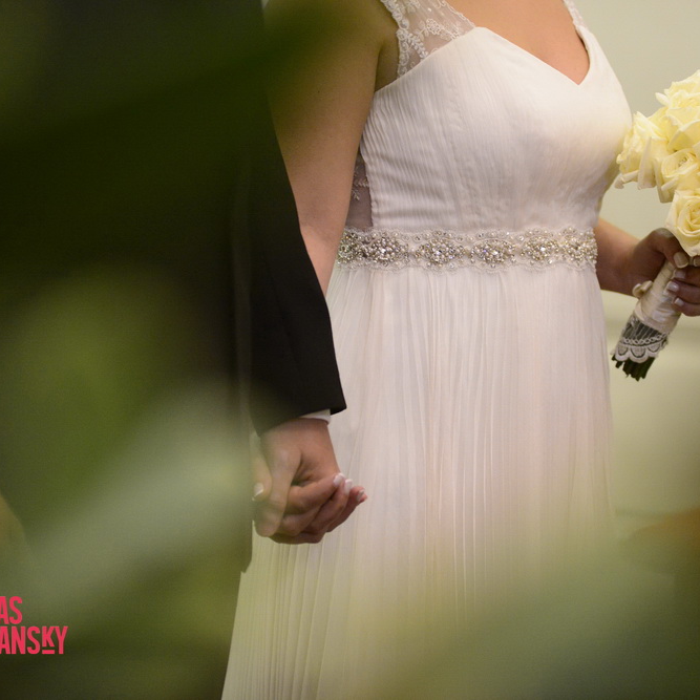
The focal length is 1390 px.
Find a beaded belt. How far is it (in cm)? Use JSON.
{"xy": [466, 249], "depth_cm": 164.9}
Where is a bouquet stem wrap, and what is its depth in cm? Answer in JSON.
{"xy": [648, 327], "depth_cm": 171.9}
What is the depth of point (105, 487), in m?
0.597
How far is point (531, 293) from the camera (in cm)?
167.6
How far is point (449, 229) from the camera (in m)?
1.641
